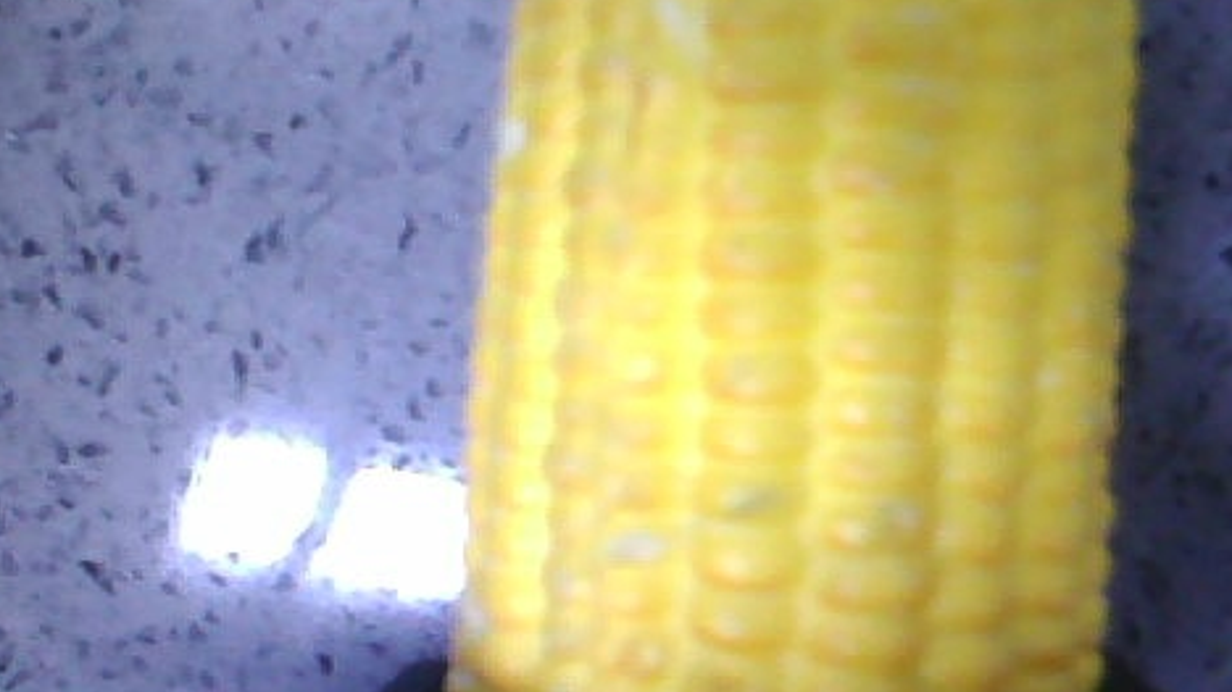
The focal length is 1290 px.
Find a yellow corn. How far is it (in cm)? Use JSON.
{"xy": [772, 688], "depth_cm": 7.8}
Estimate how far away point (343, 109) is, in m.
0.131
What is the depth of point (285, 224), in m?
0.132
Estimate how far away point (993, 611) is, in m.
0.082
